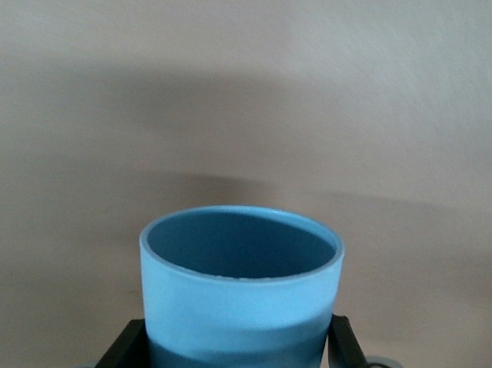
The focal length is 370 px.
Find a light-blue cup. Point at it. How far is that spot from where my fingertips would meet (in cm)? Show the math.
Where the fingertips would meet: pixel (238, 329), depth: about 16.4 cm
Light-blue cup: pixel (232, 346), depth: about 12.0 cm
Forward = object depth - fingertip depth = 12.0 - 16.4 = -4.4 cm
Right of the fingertips: about 0.1 cm
Down from the fingertips: about -1.0 cm
Total distance = sqrt(forward^2 + right^2 + down^2) = sqrt((-4.4)^2 + 0.1^2 + (-1.0)^2) = 4.5 cm
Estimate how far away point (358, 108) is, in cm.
23.3
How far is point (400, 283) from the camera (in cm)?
26.9
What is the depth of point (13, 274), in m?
0.290
